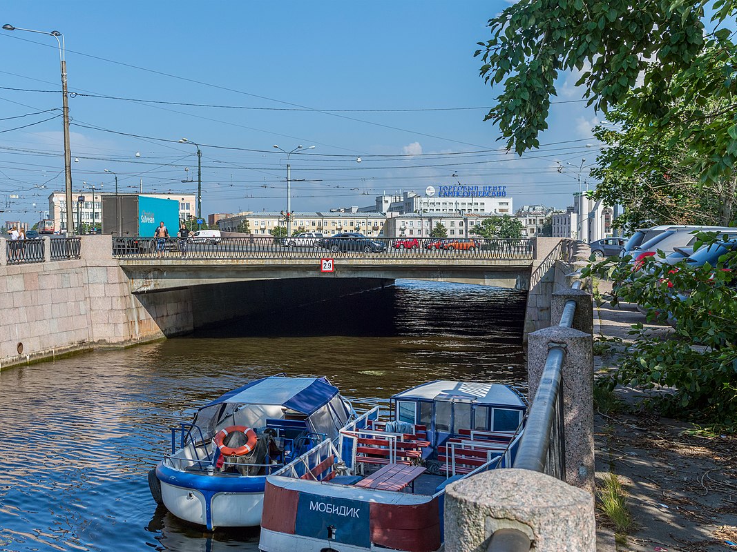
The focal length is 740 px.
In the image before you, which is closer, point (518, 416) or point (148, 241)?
point (518, 416)

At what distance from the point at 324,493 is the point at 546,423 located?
24.0ft

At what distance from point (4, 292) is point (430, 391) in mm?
18954

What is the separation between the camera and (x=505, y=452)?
24.6ft

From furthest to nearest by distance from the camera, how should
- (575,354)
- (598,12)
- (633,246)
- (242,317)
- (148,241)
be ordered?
(242,317) > (148,241) > (633,246) > (598,12) > (575,354)

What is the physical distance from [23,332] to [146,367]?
4.65 meters

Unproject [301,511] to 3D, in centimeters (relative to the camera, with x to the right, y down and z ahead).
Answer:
(-89, 312, 976)

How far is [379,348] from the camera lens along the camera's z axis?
32642 millimetres

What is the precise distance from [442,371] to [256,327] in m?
16.2

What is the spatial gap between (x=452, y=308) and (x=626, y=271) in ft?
141

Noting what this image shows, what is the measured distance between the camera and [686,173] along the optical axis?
25974 mm

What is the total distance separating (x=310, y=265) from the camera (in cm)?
3311

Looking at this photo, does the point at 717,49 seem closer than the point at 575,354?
No

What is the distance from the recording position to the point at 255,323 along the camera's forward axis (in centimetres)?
4272

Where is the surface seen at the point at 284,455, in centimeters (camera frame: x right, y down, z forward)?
(-154, 328, 1347)

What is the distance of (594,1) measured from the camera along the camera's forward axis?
6.95 metres

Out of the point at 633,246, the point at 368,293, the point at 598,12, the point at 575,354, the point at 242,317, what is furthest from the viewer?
the point at 368,293

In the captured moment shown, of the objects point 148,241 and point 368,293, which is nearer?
point 148,241

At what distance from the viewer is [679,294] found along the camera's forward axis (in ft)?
42.1

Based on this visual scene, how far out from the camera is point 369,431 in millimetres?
12706

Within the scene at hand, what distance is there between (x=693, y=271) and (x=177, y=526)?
9.45 m

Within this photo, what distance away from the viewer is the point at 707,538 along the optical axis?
5.12m

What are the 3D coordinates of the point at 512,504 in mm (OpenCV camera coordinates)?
(373, 590, 1917)
